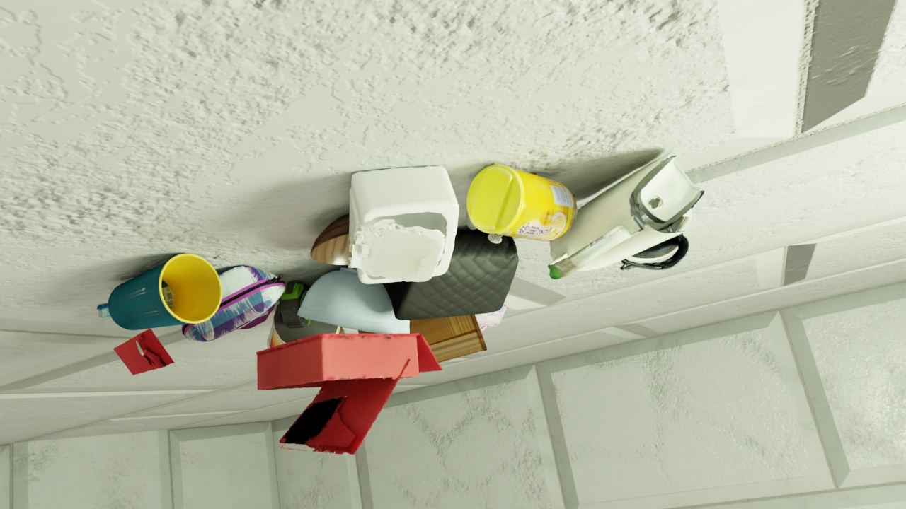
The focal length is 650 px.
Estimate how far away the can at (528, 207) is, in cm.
65.7
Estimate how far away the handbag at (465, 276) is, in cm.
82.0
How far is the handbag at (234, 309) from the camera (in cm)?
86.1
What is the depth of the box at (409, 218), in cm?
60.4
